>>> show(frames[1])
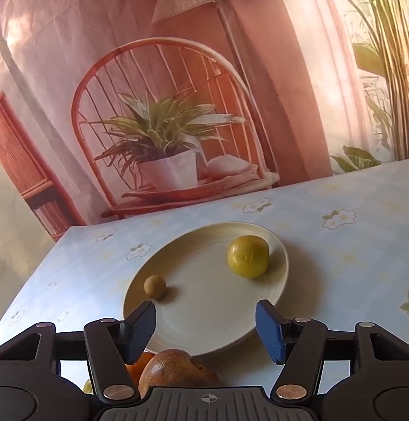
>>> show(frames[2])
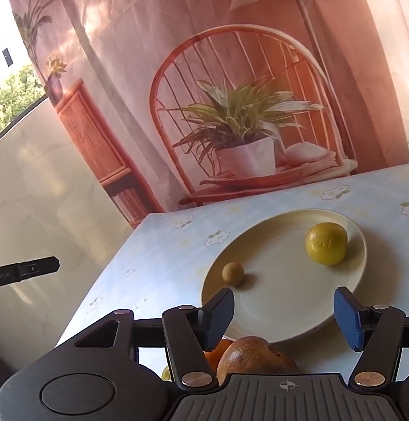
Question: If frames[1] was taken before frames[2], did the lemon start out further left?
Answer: yes

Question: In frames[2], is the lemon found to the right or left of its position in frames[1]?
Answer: right

